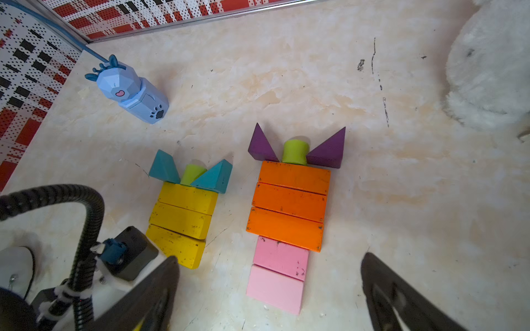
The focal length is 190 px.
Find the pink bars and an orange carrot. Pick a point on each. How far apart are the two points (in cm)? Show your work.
Pink bars: at (279, 275), depth ≈ 20.1 cm
Orange carrot: at (289, 204), depth ≈ 22.4 cm
Difference in the image plane ≈ 6.9 cm
Depth difference = 22.4 - 20.1 = 2.3 cm
Distance = √(difference in the image plane² + depth difference²) = √(6.9² + 2.3²) = 7.3 cm
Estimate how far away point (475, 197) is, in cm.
19.2
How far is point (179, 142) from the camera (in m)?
0.323
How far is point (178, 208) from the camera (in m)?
0.263
